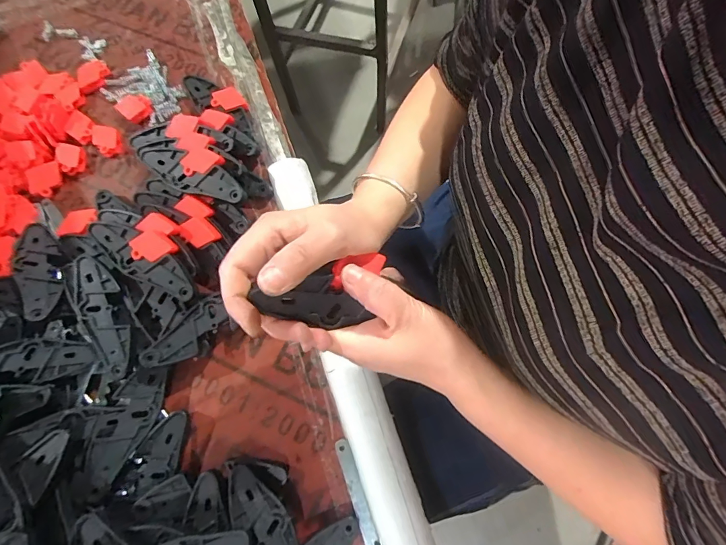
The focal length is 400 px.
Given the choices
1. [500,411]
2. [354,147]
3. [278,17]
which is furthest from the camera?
[278,17]

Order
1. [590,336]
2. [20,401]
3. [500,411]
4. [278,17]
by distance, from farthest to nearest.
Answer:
[278,17] > [20,401] > [500,411] > [590,336]

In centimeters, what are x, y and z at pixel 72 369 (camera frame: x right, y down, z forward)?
(-26.6, 8.9, 37.7)

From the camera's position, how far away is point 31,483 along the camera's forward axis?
32.6cm

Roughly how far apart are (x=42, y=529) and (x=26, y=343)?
15.7cm

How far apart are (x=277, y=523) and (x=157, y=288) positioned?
239mm

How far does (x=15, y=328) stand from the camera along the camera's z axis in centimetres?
39.3

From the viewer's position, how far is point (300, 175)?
44.9 centimetres

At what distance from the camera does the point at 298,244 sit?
0.232 meters

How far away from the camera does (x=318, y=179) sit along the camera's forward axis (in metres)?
1.216

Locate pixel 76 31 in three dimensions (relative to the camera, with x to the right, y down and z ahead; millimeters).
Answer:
(-379, -320, 533)

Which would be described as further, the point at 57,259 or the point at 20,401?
the point at 57,259

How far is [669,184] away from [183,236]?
0.399m

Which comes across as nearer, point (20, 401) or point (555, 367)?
point (555, 367)

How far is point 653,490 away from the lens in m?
0.242

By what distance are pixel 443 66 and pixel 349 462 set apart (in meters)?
0.364

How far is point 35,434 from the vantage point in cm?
34.9

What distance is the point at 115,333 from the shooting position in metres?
0.382

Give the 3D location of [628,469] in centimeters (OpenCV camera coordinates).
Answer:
(16.8, 12.4, 24.7)

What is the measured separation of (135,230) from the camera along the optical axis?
1.316 feet

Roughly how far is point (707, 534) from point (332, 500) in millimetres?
265

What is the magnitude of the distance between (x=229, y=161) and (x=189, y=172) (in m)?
0.042

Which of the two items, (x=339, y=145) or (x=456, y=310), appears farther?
(x=339, y=145)
